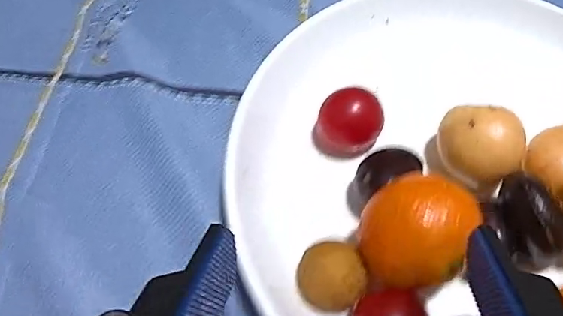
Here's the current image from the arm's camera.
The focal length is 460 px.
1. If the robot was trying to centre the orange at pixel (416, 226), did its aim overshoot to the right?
no
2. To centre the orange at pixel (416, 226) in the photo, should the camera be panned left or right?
right
